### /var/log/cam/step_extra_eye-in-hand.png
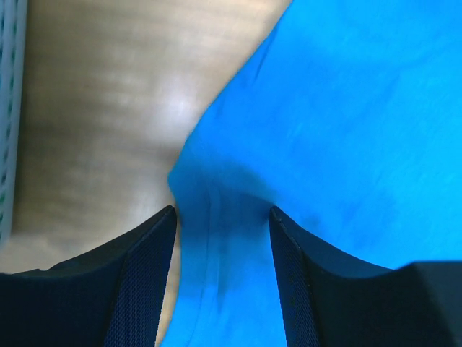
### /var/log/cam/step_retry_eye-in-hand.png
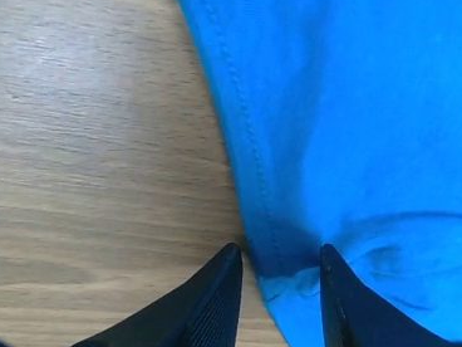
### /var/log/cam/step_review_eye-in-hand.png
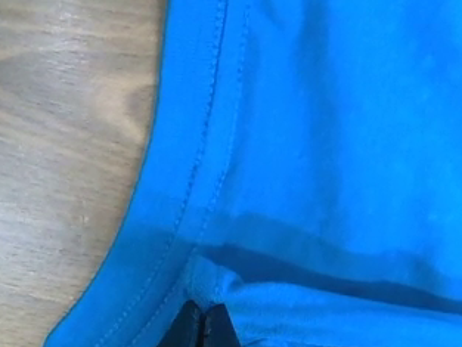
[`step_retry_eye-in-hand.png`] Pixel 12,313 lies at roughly 15.9 cm from the camera.
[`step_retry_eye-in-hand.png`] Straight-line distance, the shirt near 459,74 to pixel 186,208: 8.4 cm.
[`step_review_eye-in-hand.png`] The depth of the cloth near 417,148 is 17.1 cm.
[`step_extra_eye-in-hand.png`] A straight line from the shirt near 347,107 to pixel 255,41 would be 5.6 cm long.
